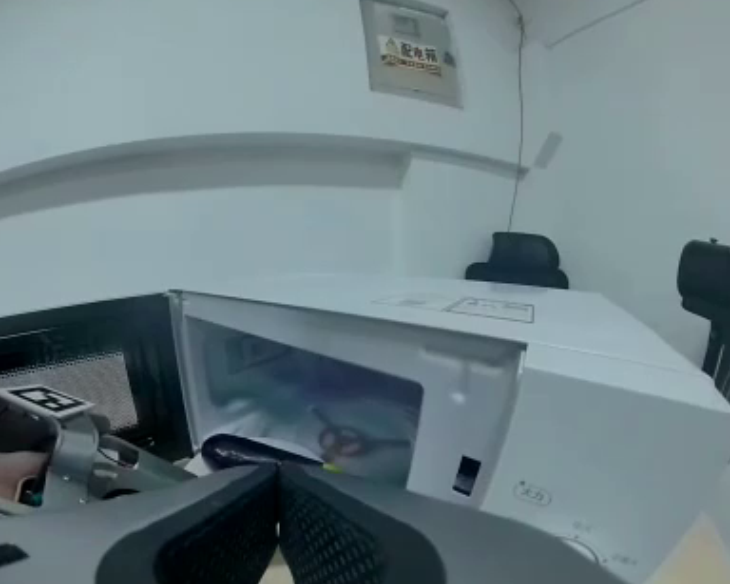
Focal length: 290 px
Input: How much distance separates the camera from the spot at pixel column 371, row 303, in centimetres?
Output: roughly 18.3 centimetres
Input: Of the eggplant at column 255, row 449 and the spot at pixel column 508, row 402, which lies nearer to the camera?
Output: the spot at pixel column 508, row 402
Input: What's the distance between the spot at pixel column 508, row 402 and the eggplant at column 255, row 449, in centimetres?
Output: roughly 22.5 centimetres
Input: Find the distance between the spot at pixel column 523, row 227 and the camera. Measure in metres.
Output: roughly 1.422 metres
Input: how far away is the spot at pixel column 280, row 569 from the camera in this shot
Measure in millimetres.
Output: roughly 194 millimetres
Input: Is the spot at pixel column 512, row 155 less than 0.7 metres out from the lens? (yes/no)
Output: no
